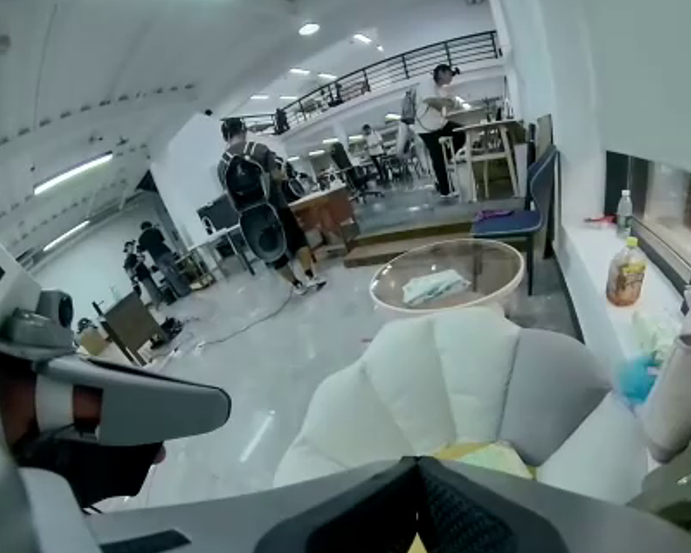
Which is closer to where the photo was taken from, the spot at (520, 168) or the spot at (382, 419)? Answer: the spot at (382, 419)
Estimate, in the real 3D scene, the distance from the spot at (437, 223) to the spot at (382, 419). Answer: 2.15 m
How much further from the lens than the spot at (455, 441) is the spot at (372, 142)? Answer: 3.89 m
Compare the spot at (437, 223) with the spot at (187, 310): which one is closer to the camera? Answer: the spot at (437, 223)
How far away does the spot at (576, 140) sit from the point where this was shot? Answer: 0.95 m
